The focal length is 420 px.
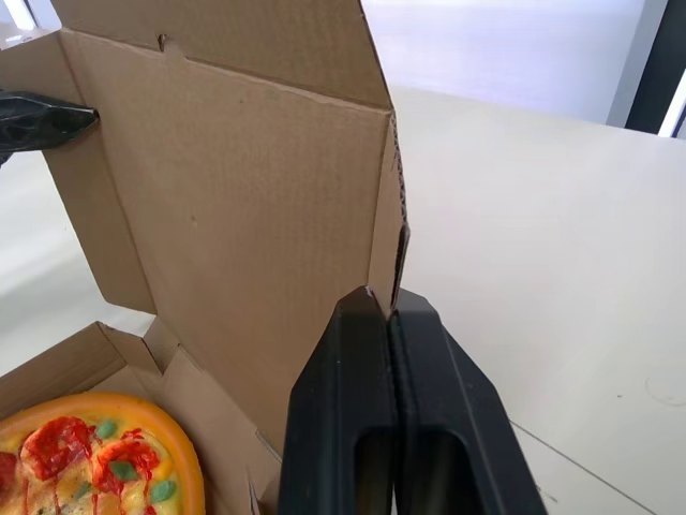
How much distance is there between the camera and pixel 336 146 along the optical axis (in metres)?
0.10

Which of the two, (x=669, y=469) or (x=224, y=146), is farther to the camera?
(x=669, y=469)

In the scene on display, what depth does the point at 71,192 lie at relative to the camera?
9.14 inches

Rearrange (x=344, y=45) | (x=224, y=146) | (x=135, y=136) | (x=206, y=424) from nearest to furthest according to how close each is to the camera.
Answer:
1. (x=344, y=45)
2. (x=224, y=146)
3. (x=135, y=136)
4. (x=206, y=424)

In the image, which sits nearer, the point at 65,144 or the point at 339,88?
the point at 339,88

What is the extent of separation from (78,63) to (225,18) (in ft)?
0.43

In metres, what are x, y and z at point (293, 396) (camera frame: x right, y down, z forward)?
(-0.008, 0.021, 0.066)

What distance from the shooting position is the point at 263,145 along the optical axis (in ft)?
0.39

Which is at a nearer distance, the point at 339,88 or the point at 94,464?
the point at 339,88

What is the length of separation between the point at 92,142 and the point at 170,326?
12.2 cm

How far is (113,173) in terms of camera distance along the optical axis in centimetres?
22.4

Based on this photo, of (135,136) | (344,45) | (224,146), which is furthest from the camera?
(135,136)

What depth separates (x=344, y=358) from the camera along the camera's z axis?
6.7 centimetres

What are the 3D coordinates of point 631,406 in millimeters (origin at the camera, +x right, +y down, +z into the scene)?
(161, 82, 232)

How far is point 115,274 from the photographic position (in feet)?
0.85

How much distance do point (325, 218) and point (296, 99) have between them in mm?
31

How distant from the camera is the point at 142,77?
0.512 feet

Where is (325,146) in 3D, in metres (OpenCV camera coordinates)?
(-0.005, -0.027, 0.102)

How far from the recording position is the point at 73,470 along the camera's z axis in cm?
21.7

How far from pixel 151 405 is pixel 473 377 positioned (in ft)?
0.76

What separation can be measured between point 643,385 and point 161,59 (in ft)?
0.95

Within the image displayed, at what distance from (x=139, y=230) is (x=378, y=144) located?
0.19m

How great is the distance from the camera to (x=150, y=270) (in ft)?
0.82
